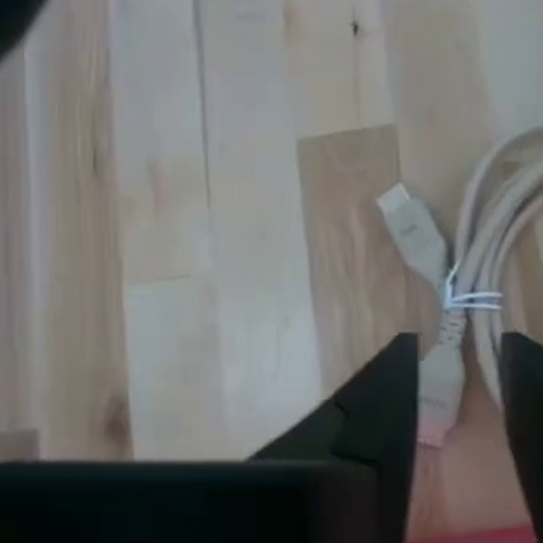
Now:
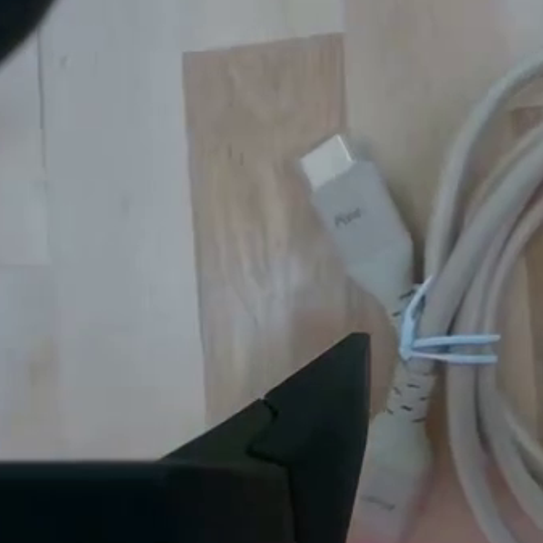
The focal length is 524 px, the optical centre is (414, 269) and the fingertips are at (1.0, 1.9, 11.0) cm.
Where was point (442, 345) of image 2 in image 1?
[469, 298]
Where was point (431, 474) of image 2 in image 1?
[467, 382]
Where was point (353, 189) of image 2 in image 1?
[409, 214]
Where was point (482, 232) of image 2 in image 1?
[489, 233]
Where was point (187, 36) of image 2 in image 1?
[298, 129]
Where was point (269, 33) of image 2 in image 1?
[348, 125]
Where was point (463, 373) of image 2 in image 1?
[482, 315]
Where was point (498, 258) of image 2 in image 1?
[499, 247]
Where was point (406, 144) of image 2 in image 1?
[439, 187]
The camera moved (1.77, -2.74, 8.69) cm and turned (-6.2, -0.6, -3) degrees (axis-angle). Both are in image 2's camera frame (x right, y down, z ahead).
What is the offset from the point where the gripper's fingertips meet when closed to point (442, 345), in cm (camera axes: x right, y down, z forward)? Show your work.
Same point in image 1: (469, 298)
Lens distortion: small
Corrected for the turn = (469, 298) rotated by (6.2, 0.6, 3) degrees = (474, 244)
Disparity in y = 244 - 345 = -101 px
Pixels from centre = 244 - 269 = -25 px
Depth = (focal length * move down - pixels from centre * move ahead) / disparity = (524 * (-2.74) - (-25) * 8.69) / (-101) = (-1435.76 - (-217.25)) / (-101) = -1218.51 / (-101) = 12.1 cm
Right of the camera = (x - centre x) * depth / focal length = (442 - 414) * 12.1 / 524 = 0.6 cm
Down from the camera = (y - centre y) * depth / focal length = (345 - 269) * 12.1 / 524 = 1.8 cm
From the fingertips = (right, down, depth) - fingertips = (0.6, 1.8, 12.1) - (1.0, 1.9, 11.0) = (-0.4, -0.1, 1.1) cm
Would closing now pinch that exact spot? maybe
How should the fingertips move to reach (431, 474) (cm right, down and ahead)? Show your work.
Same point in image 1: (467, 382)
Lens distortion: small
Corrected for the turn = (467, 382) rotated by (6.2, 0.6, 3) degrees = (467, 327)
Disparity in y = 327 - 474 = -147 px
Pixels from centre = 327 - 269 = 58 px
Depth = (focal length * move down - pixels from centre * move ahead) / disparity = (524 * (-2.74) - 58 * 8.69) / (-147) = (-1435.76 - 504.02) / (-147) = -1939.78 / (-147) = 13.2 cm
Right of the camera = (x - centre x) * depth / focal length = (431 - 414) * 13.2 / 524 = 0.4 cm
Down from the camera = (y - centre y) * depth / focal length = (474 - 269) * 13.2 / 524 = 5.2 cm
From the fingertips = (right, down, depth) - fingertips = (0.4, 5.2, 13.2) - (1.0, 1.9, 11.0) = (-0.6, 3.3, 2.2) cm
Would closing now pinch that exact spot? no
